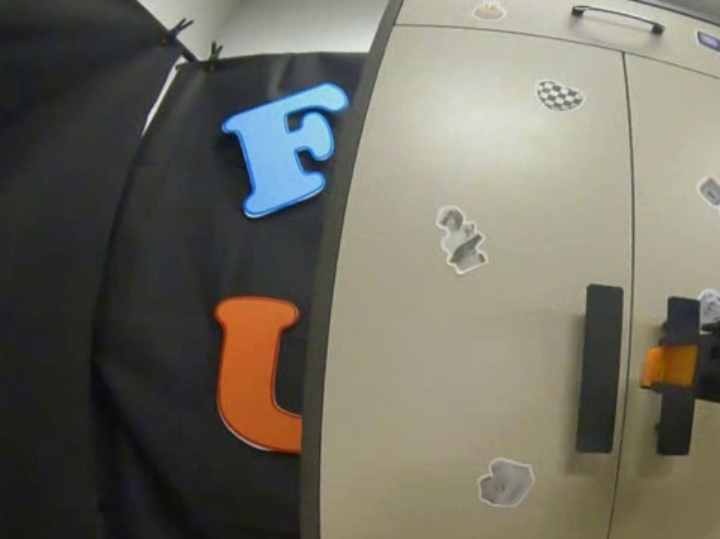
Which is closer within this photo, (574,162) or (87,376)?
(574,162)

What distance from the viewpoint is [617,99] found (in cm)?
39.7

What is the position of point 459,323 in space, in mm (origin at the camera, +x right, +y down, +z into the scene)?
(74, 46, 354)

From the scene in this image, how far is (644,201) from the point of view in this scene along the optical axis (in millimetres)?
360

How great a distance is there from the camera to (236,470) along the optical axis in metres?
0.746

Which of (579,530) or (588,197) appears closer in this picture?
(579,530)

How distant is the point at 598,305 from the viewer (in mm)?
312

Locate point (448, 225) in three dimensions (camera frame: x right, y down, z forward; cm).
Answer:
(6.8, -4.0, 37.6)

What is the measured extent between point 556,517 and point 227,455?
2.011ft

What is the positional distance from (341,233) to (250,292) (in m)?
0.487

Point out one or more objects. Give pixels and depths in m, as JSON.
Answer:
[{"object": "pale shoe cabinet", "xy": [495, 286], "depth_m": 0.357}]

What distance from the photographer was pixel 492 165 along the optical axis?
387 millimetres

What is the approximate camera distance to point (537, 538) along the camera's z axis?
0.979 feet

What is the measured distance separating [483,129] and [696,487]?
39.6cm

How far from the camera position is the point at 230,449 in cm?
75.6

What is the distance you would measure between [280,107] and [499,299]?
2.555 ft

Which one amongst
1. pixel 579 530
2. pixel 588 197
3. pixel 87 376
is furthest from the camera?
pixel 87 376

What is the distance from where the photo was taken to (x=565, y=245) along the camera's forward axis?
0.358 m
